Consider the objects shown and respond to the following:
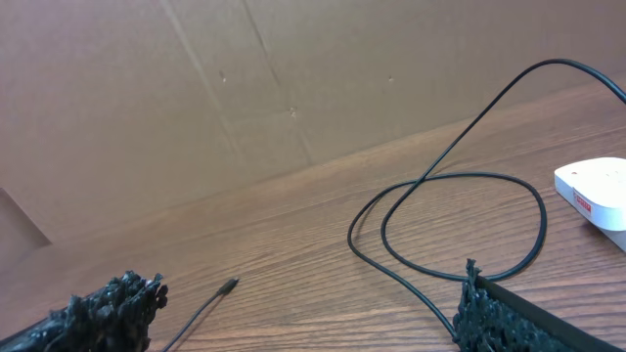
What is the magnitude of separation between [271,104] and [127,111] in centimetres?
31.6

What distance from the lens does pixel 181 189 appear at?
74.1 centimetres

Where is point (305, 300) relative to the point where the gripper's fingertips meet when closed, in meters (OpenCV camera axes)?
(-0.005, 0.103, 0.251)

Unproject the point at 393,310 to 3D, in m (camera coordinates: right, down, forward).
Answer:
(0.077, 0.126, 0.293)

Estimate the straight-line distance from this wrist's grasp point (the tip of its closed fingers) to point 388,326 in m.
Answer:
0.22

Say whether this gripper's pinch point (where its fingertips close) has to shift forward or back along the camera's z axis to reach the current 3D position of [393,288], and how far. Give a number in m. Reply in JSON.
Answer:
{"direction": "forward", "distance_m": 0.219}

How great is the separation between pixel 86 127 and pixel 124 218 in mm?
245

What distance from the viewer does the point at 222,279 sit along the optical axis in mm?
439

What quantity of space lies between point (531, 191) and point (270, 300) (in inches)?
12.69

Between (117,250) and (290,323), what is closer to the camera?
(290,323)

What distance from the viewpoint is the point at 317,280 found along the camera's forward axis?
0.37 m

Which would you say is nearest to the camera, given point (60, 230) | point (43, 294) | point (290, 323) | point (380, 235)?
point (290, 323)

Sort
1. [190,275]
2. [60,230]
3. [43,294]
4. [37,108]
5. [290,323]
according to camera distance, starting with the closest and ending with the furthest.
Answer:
[290,323] → [190,275] → [43,294] → [37,108] → [60,230]

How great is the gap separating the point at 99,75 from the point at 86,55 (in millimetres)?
42

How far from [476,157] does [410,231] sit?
0.17 meters

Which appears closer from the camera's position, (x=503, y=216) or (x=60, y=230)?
(x=503, y=216)

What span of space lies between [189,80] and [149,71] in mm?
83

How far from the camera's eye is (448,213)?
0.38 metres

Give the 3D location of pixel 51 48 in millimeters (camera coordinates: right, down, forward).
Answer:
(-516, -251, 627)

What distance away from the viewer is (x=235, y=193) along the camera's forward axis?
695mm

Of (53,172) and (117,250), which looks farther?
(53,172)

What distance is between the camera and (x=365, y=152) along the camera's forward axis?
61.8cm

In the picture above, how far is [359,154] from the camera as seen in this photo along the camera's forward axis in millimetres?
619

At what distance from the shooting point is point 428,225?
37.4cm

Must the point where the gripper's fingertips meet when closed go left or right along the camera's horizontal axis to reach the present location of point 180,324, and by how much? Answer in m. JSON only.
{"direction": "left", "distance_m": 0.161}

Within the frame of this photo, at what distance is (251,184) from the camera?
70.5cm

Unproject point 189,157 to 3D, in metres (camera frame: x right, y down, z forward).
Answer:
(-0.267, -0.037, 0.700)
